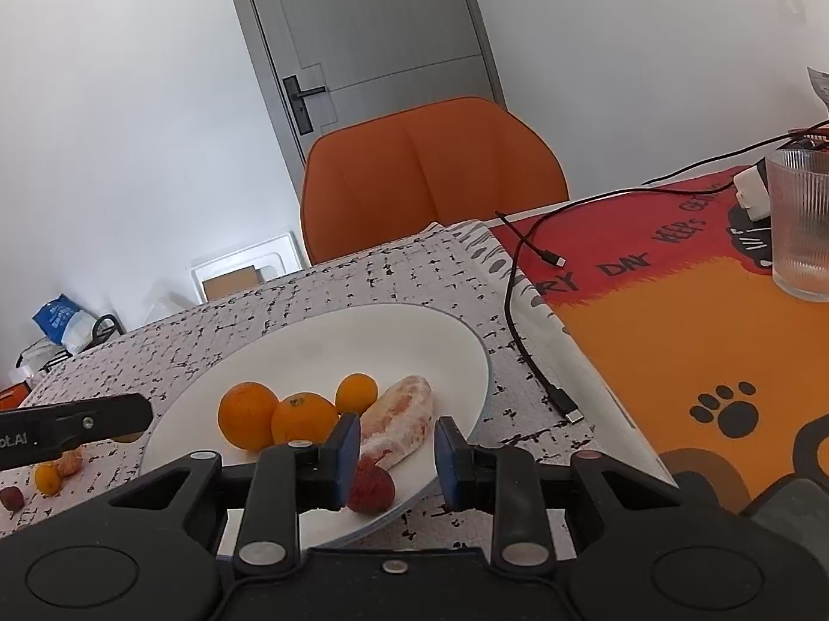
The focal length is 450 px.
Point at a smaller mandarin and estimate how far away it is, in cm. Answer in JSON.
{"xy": [357, 393], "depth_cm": 25.6}
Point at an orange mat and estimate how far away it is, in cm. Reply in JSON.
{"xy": [683, 342], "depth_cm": 24.6}
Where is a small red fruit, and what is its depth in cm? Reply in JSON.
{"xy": [371, 487], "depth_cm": 18.9}
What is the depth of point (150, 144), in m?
1.526
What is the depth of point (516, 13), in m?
1.160
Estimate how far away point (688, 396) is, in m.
0.207
